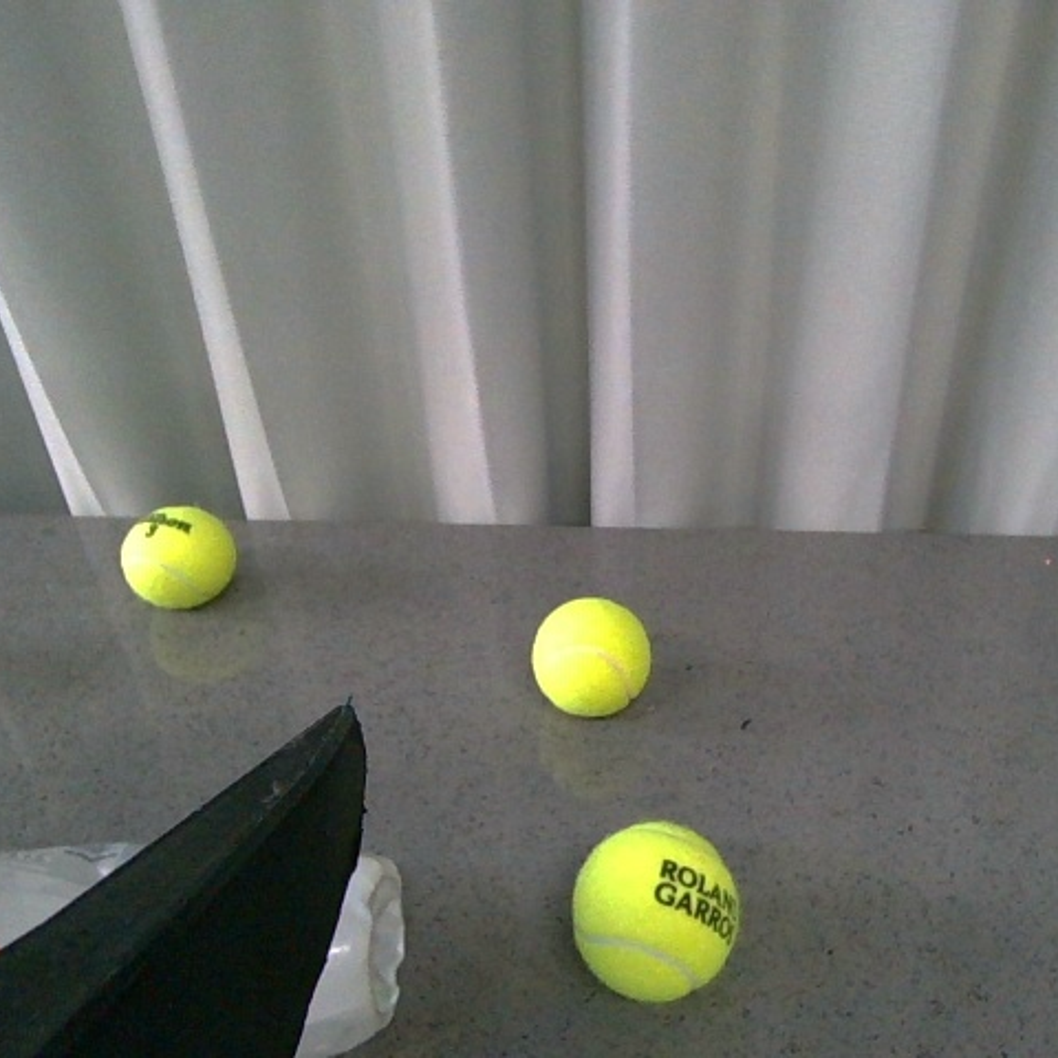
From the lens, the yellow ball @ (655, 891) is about 0.332 metres away.
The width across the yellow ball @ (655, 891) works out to 0.065 metres.
